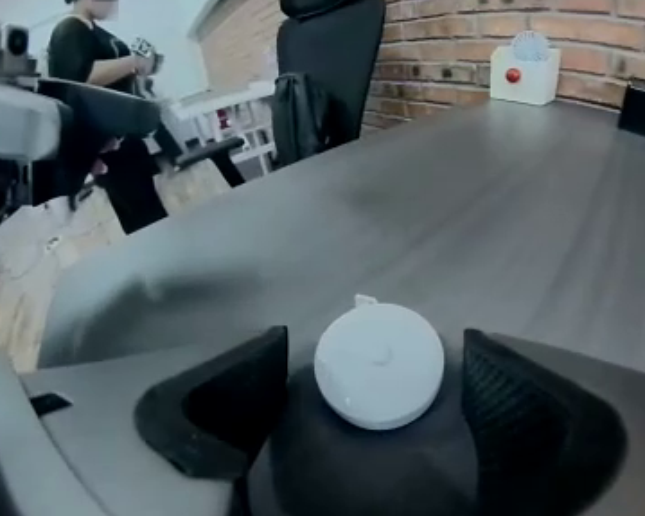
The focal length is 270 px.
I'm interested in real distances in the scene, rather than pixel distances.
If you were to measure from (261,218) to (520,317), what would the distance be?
0.19 metres

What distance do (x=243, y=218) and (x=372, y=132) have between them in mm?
858

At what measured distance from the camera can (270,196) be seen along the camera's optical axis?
25.3cm

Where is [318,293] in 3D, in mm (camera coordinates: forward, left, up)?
(157, 2, -20)

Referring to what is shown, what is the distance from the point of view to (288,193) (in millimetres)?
252

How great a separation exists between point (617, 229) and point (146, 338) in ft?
1.02

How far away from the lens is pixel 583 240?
0.13 m

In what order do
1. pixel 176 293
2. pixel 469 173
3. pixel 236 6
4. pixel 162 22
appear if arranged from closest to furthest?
pixel 176 293, pixel 469 173, pixel 236 6, pixel 162 22

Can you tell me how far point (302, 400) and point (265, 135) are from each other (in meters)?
1.22

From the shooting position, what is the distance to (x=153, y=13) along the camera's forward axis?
2143 millimetres

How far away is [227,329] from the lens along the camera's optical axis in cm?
15.4

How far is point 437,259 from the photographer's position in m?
0.15

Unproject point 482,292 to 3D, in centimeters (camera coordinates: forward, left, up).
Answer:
(13.0, -8.2, -2.1)

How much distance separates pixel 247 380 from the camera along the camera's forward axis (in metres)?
0.08

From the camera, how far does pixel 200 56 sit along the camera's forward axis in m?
2.66

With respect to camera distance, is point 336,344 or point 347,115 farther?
point 347,115

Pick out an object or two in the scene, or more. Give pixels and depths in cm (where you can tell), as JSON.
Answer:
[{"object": "tape measure", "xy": [379, 362], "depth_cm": 9.6}, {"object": "person", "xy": [97, 72]}]

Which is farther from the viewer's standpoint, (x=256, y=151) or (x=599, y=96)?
(x=256, y=151)
